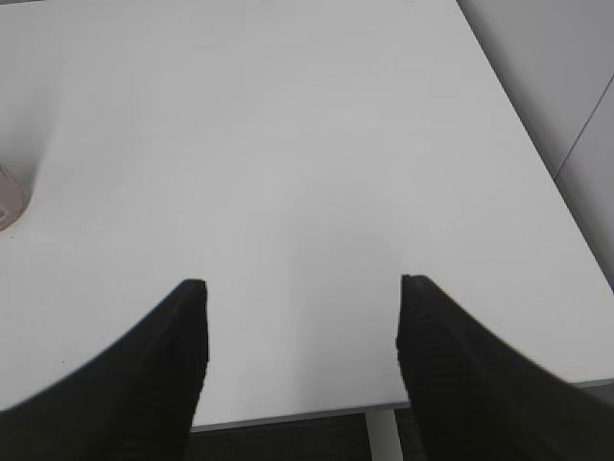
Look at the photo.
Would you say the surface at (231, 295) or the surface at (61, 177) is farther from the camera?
the surface at (61, 177)
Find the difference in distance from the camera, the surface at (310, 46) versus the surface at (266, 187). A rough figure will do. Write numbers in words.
one hundred twenty millimetres
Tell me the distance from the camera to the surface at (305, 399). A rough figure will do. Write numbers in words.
three hundred twenty-six millimetres
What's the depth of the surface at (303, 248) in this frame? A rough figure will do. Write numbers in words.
three hundred ninety-six millimetres
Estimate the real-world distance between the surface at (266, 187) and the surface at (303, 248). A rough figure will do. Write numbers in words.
seventy-four millimetres
